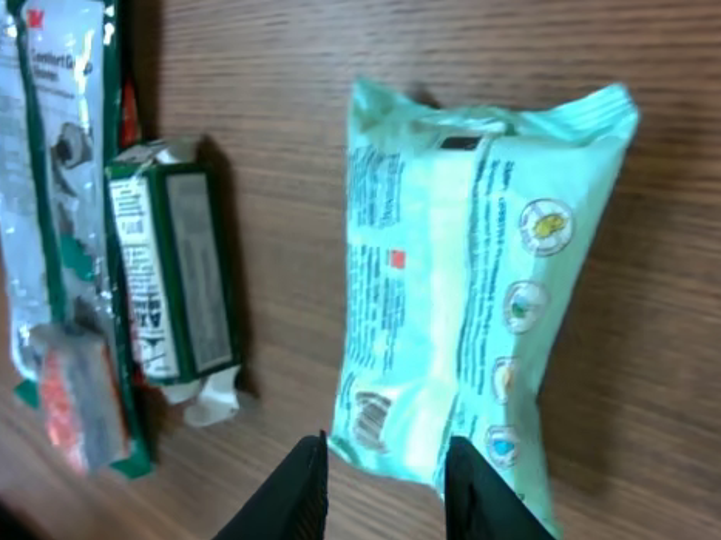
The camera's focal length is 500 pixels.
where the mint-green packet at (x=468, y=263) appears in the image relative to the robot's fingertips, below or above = above
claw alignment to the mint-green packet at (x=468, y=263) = right by 21 mm; up by 22 mm
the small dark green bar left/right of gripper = left
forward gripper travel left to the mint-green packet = 44 mm
